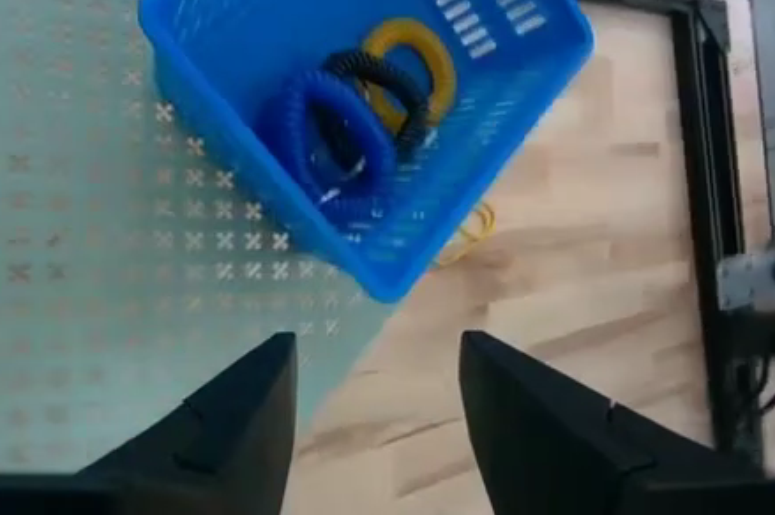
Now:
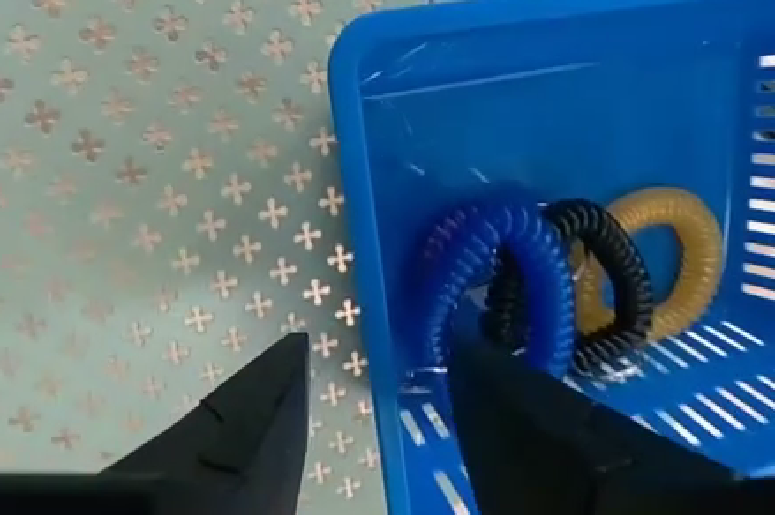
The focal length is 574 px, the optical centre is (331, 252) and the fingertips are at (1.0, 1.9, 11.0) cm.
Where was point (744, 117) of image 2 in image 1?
out of view
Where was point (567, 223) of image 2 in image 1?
[343, 68]
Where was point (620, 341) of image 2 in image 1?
[419, 128]
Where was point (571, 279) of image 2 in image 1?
[364, 100]
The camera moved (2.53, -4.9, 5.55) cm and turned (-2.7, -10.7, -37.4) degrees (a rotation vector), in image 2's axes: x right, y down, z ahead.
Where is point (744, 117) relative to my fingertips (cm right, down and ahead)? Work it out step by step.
Match in image 1: out of view, so can't triangulate
Estimated depth: about 17.9 cm
Right of the camera: about 13.0 cm
Down from the camera: about -4.3 cm
From the fingertips = (right, down, depth) - fingertips = (13.0, -4.3, 17.9) - (1.0, 1.9, 11.0) = (12.0, -6.2, 6.9) cm
If I closed now, would that point be between the fingertips? no
